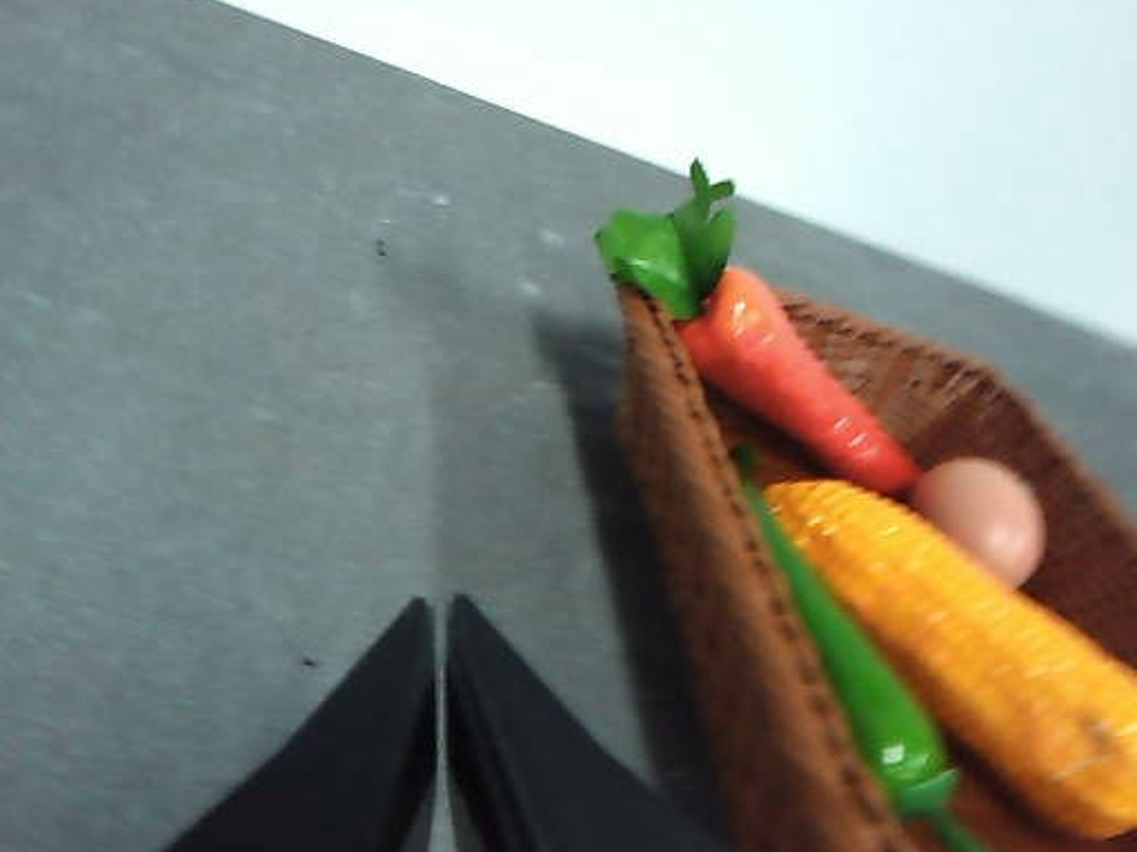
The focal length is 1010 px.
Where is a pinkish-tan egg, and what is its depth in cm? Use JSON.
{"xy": [982, 517], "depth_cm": 37.1}
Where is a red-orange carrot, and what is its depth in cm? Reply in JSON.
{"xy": [793, 383], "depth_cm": 39.2}
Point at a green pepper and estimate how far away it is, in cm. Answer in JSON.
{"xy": [859, 681], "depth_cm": 27.6}
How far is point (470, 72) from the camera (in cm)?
72.9
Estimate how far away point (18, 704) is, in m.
0.231
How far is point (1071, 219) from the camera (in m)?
0.788
